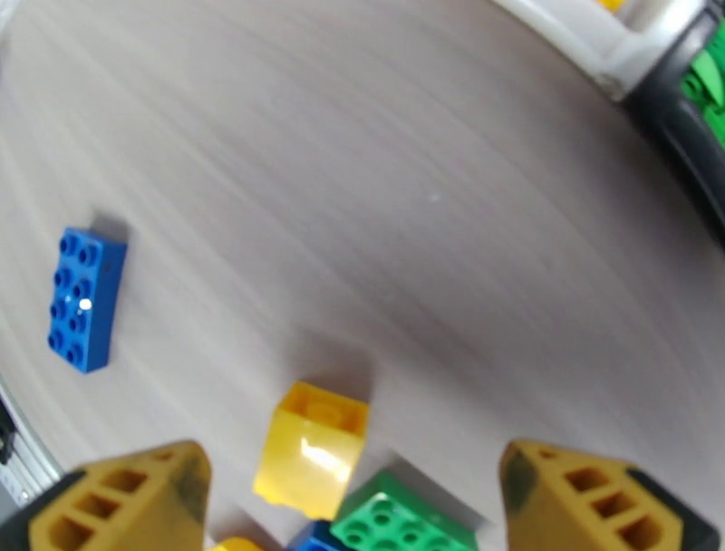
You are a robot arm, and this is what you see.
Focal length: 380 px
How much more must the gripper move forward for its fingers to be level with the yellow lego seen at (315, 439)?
Around 2.2 centimetres
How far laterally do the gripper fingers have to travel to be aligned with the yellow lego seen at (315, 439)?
Left by 1.7 centimetres
